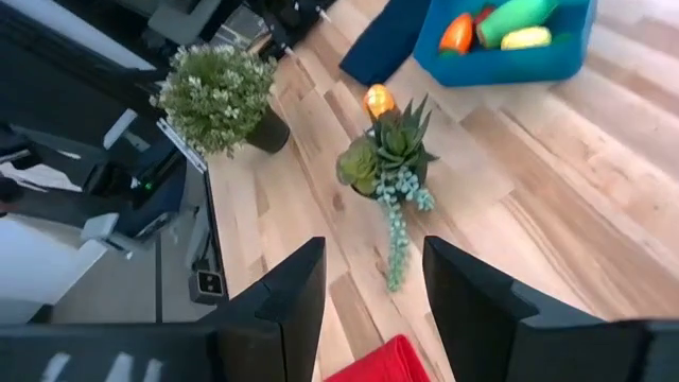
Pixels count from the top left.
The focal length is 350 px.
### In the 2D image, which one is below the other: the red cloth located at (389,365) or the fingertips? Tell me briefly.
In the 2D image, the red cloth located at (389,365) is below the fingertips.

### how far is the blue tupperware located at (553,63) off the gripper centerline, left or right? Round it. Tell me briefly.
Around 8 inches right.

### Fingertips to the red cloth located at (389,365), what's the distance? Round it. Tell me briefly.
Around 12 inches, I'd say.

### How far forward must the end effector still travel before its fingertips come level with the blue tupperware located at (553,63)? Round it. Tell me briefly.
11 inches ahead.

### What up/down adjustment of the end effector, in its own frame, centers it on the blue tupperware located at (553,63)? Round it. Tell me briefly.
Move the gripper 2 inches up.

